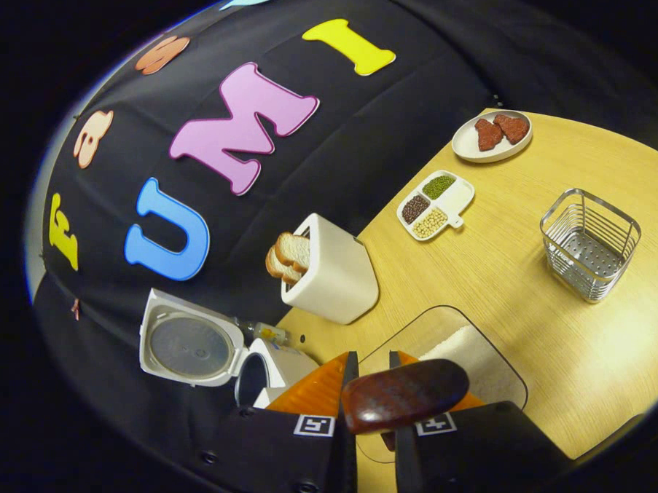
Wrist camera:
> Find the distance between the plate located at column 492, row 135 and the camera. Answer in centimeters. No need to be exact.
36
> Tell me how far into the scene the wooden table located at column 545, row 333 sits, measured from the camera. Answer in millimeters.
169
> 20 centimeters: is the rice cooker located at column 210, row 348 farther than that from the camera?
yep
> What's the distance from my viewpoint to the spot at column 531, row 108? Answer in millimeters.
457
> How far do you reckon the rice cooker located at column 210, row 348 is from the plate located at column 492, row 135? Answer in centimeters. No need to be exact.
81
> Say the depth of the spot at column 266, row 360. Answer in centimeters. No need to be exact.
36
